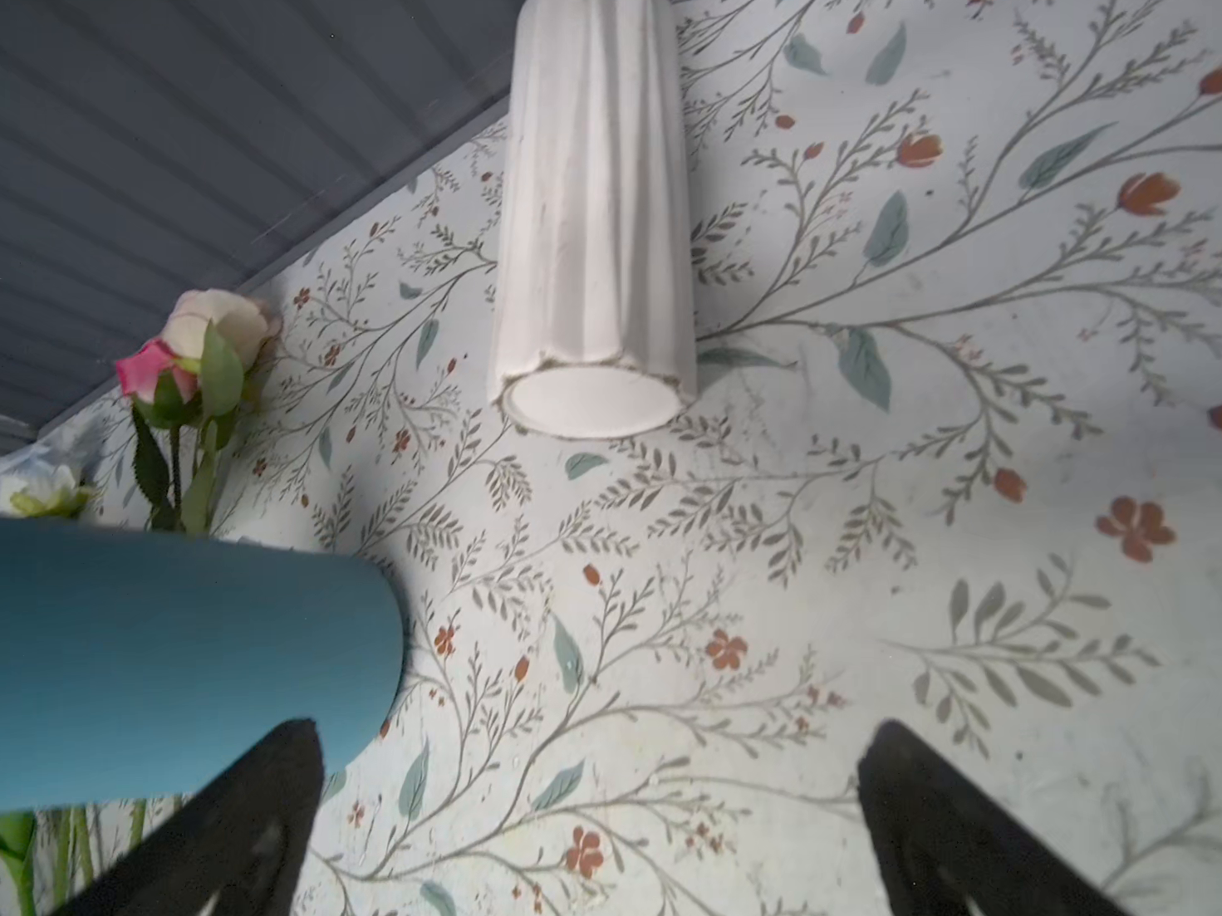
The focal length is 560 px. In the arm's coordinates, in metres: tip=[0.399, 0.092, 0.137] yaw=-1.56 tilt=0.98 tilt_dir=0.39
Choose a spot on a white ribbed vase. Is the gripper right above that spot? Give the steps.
White ribbed vase: at (591, 208)
Where the gripper would land: (760, 720)
Error right in the image ≈ -0.022 m
Error up in the image ≈ 0.161 m
Image right, in the arm's axes = (cos(yaw), sin(yaw)) = (cos(-1.56), sin(-1.56)) = (0.011, -1.000)
Image up, in the arm's axes = (-sin(yaw), cos(yaw)) = (1.000, 0.011)
Move = error right × image right + error up × image up = -0.022 × (0.011, -1.000) + 0.161 × (1.000, 0.011) = (0.161, 0.024) m
Goal = tip + move = (0.399, 0.092) + (0.161, 0.024) = (0.560, 0.116) m
Distance to move = √(0.161² + 0.024²) = 0.163 m
Lined up (within 0.02 m)? 0.163 ≥ 0.02, so no
